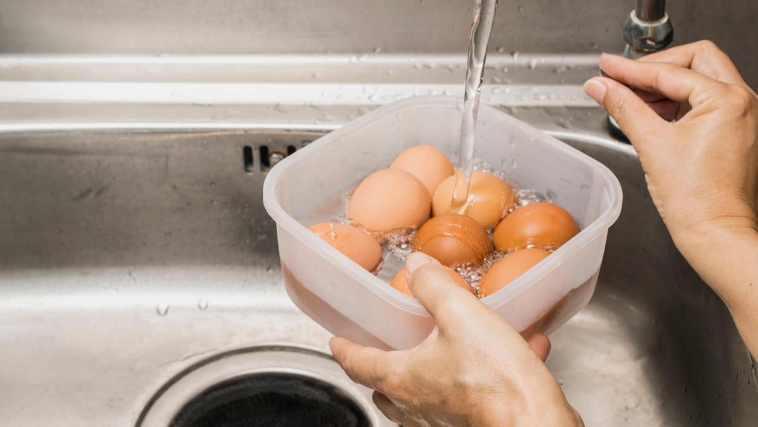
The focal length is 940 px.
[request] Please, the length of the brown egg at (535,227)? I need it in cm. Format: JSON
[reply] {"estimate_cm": 5.4}
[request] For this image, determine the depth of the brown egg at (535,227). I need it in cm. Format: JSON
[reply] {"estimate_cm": 59.9}
